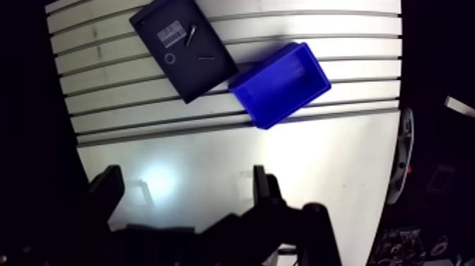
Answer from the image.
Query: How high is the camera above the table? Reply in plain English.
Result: The camera is at 546 mm.
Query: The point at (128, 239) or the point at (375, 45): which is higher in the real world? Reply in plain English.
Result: It's the point at (128, 239).
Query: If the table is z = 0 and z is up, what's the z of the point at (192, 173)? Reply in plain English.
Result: It's 0 mm up.
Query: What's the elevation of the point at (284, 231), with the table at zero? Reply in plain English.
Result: Its height is 452 mm.
